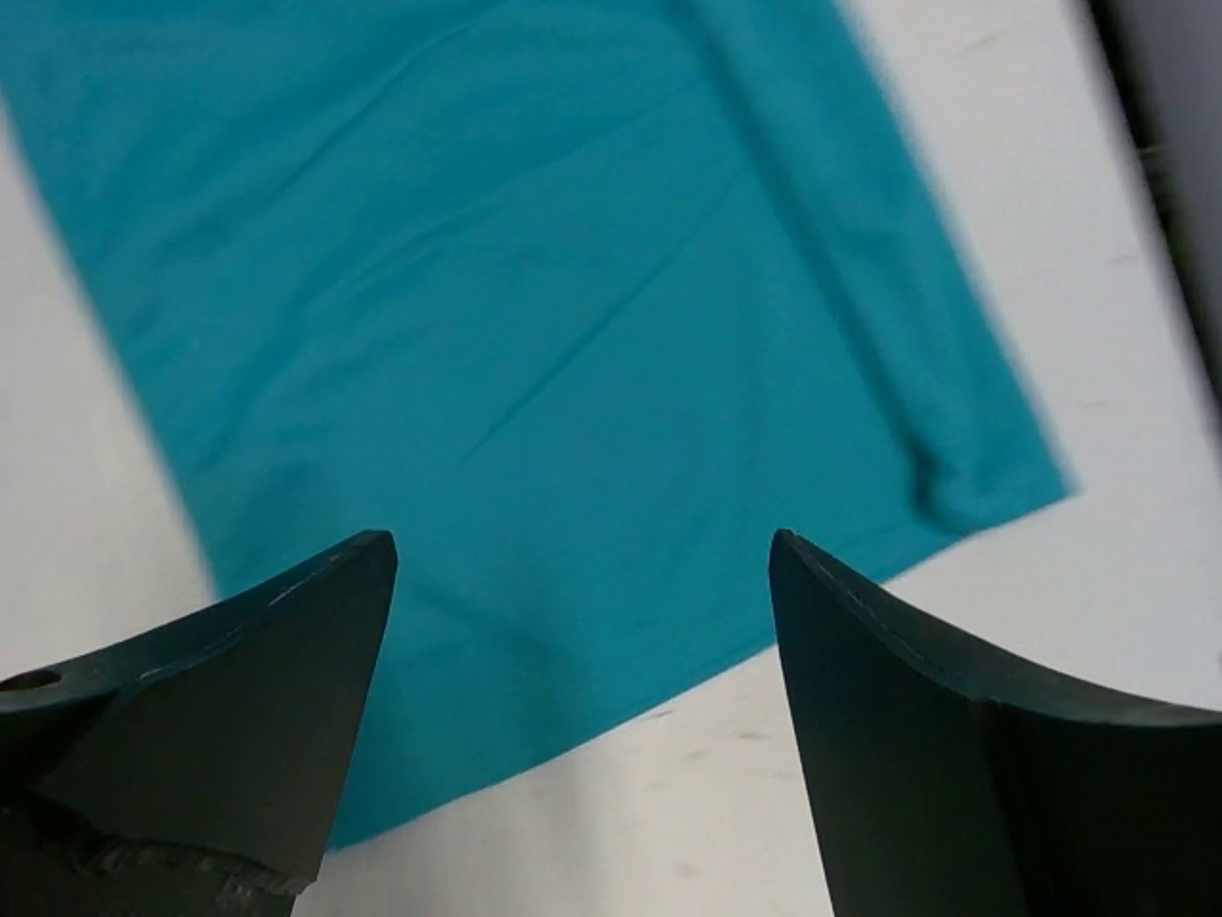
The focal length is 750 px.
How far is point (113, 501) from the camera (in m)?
0.273
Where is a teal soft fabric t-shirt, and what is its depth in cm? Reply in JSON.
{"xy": [575, 295], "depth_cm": 31.3}
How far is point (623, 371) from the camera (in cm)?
31.5
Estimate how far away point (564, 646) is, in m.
0.299
